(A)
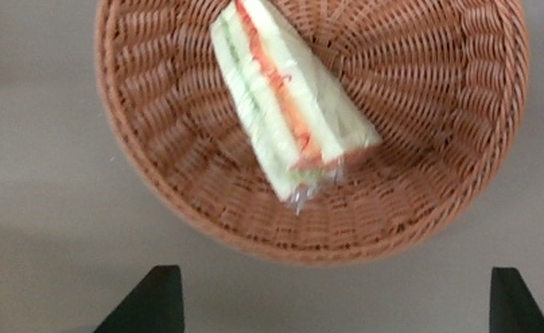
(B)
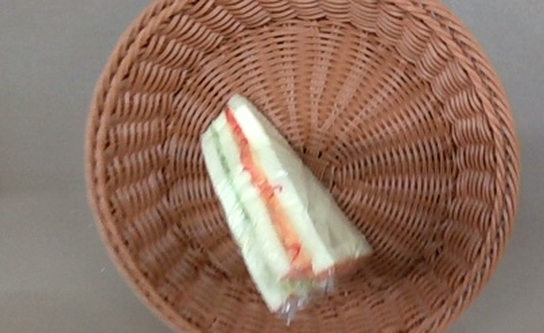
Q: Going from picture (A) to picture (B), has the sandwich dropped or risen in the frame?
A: Dropped.
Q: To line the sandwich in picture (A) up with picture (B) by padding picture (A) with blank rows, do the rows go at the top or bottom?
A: Top.
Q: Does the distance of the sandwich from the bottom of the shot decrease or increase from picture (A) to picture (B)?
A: Decrease.
